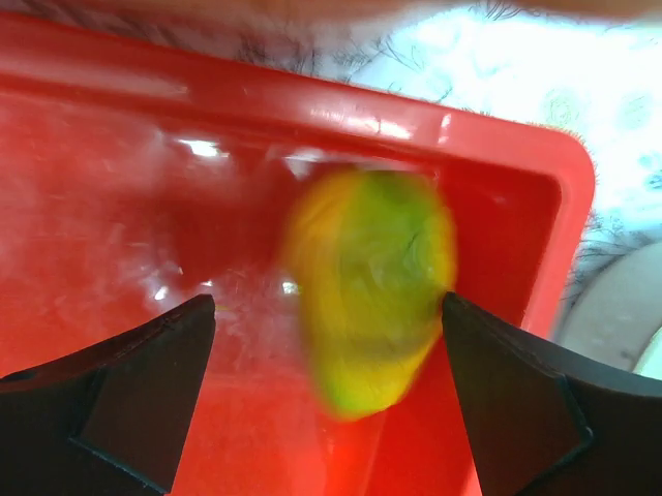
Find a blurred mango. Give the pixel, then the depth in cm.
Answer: (367,289), 13.3 cm
